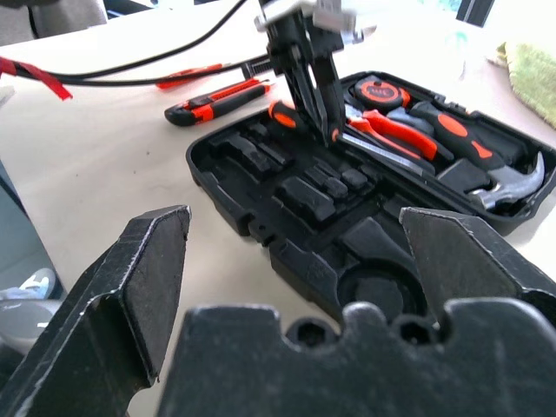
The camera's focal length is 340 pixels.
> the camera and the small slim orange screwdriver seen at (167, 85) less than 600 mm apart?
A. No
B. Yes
B
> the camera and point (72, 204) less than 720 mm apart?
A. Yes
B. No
A
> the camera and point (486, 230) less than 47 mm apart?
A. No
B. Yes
A
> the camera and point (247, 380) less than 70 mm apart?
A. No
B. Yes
B
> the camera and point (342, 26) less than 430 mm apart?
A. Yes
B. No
A
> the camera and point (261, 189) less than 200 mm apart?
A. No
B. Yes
A
